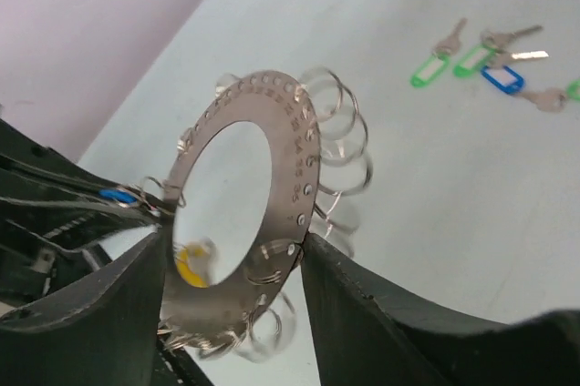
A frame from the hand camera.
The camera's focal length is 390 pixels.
Query: Side offset from my fingertips to the blue-tagged key seen at (x=503, y=77)? [inches] Roughly is fine. Answer in JSON. Use signs: + is left.
Result: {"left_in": -11}
Query: If I'm looking through this camera, how far away is the blue-tagged key seen at (x=503, y=77)? [inches] Roughly is fine. Answer in JSON.
Result: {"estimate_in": 16}
